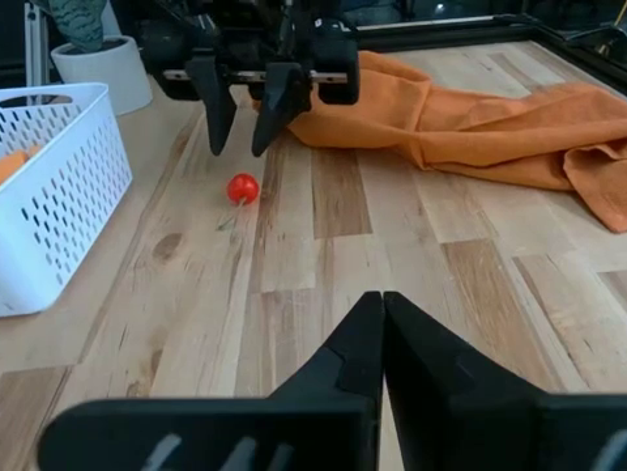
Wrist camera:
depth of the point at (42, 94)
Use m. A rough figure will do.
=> 0.36 meters
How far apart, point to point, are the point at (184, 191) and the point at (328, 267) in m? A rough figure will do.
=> 0.16 meters
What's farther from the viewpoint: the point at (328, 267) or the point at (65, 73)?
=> The point at (65, 73)
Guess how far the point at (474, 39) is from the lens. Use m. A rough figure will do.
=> 0.68 meters
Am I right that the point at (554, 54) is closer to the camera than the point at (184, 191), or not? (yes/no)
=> No
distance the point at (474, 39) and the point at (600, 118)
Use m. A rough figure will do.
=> 0.39 meters
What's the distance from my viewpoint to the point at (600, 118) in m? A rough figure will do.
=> 0.36 meters
